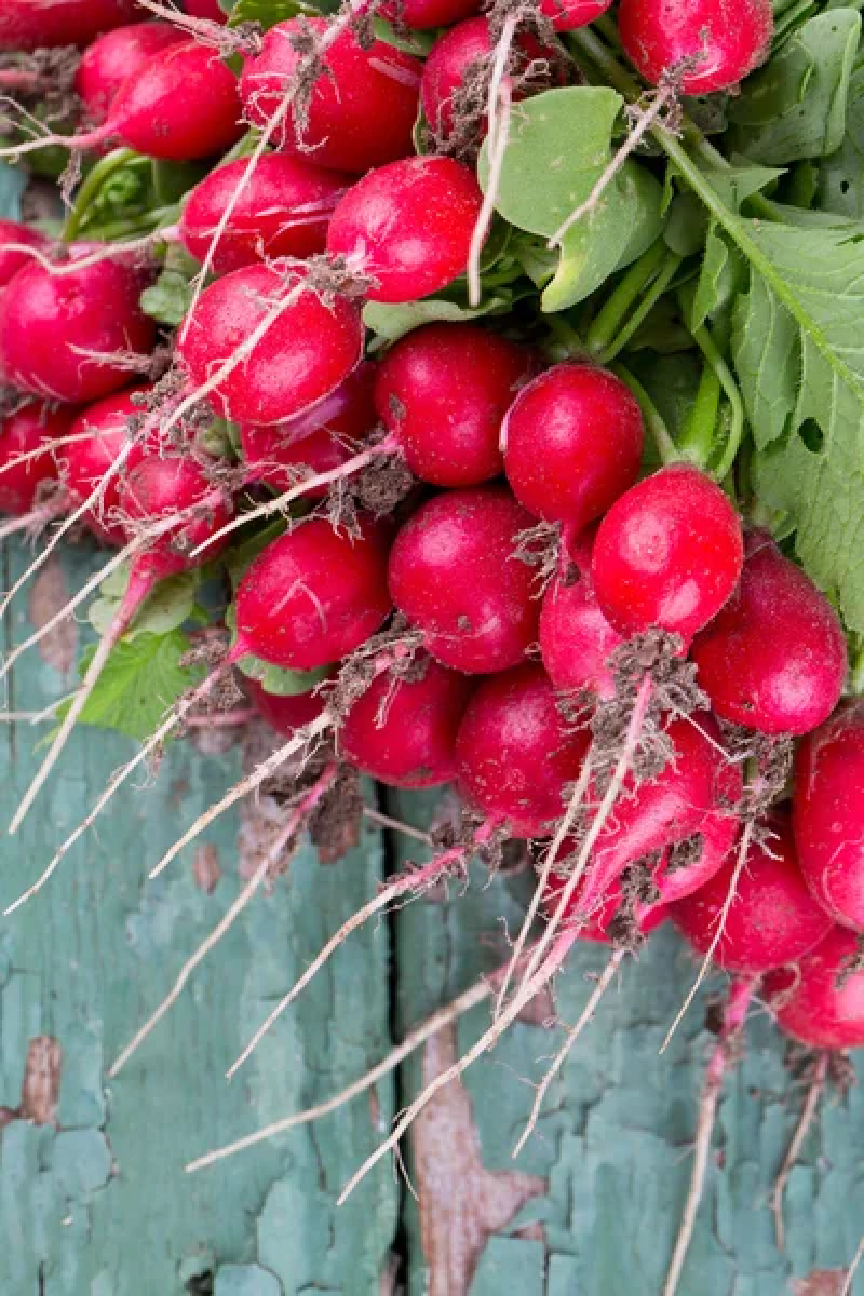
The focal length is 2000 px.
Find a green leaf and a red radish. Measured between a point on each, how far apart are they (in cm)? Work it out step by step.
Green leaf: pixel (569, 180), depth ≈ 28.4 cm
Red radish: pixel (167, 109), depth ≈ 33.0 cm
Offset across the image ≈ 6.7 cm
Depth offset = 33.0 − 28.4 = 4.6 cm
Distance = √(offset across the image² + depth offset²) = √(6.7² + 4.6²) = 8.1 cm
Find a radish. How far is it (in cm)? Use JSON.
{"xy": [774, 649], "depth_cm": 30.0}
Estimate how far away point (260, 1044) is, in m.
0.373
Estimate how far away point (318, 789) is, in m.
0.347
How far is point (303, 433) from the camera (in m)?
0.314
